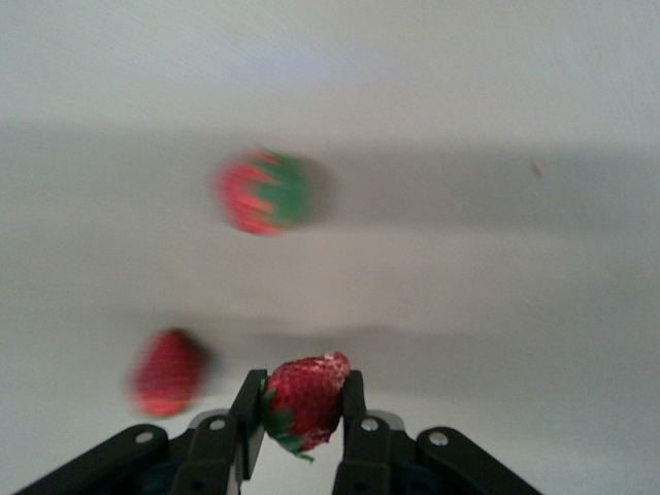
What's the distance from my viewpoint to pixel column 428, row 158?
around 15.7 cm
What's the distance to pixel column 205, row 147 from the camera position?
around 16.2 cm
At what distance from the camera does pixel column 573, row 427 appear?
around 19.9 cm
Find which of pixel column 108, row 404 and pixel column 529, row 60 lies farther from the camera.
pixel column 108, row 404
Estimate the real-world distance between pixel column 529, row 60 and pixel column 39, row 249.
around 22.2 cm
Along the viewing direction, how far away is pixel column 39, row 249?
around 18.4 cm
